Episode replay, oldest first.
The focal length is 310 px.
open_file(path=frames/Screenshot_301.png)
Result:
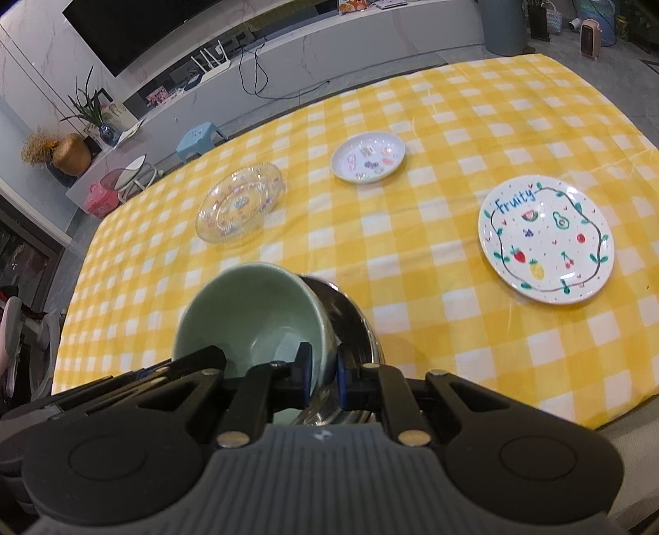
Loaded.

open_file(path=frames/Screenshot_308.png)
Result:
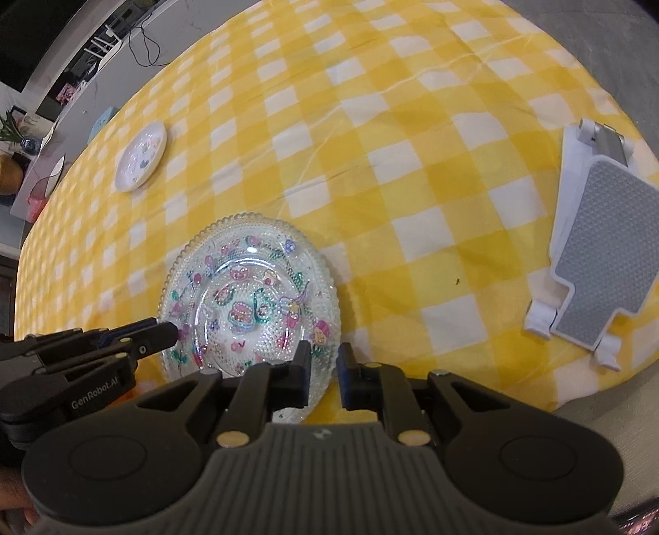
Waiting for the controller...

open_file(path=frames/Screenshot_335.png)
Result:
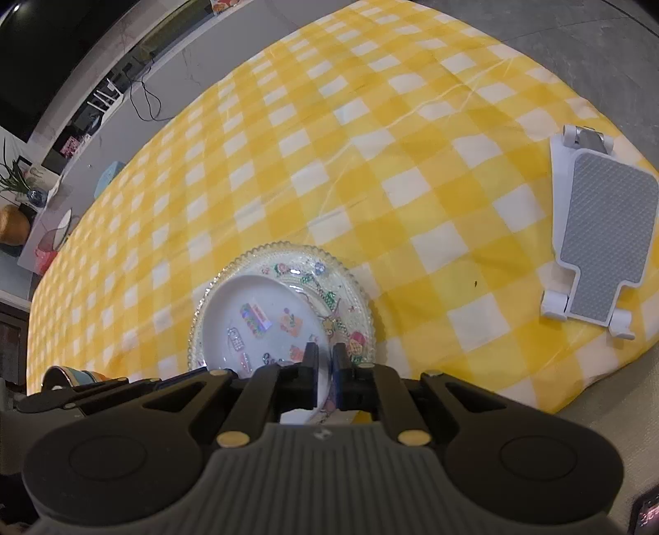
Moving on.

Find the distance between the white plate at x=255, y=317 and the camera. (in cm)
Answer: 18 cm
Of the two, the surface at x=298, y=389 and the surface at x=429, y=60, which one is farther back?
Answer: The surface at x=429, y=60
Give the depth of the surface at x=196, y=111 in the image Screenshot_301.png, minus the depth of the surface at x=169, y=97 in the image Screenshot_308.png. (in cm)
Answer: 117 cm
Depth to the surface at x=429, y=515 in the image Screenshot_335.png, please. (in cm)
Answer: 4 cm
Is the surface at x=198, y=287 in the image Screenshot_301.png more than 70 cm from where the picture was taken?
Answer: No
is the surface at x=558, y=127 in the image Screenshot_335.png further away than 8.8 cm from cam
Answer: Yes
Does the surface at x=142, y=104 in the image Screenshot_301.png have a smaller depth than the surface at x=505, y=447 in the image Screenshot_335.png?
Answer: No
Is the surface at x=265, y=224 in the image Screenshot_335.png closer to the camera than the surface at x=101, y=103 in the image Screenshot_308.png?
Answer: Yes
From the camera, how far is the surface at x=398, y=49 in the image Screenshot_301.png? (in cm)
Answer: 127 cm
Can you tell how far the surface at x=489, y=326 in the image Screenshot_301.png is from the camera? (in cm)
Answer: 23 cm
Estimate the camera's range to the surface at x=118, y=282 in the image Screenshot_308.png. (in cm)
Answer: 28 cm
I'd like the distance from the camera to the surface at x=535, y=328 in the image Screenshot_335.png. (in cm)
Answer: 15 cm
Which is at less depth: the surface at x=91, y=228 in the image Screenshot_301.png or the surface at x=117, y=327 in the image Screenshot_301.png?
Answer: The surface at x=117, y=327 in the image Screenshot_301.png
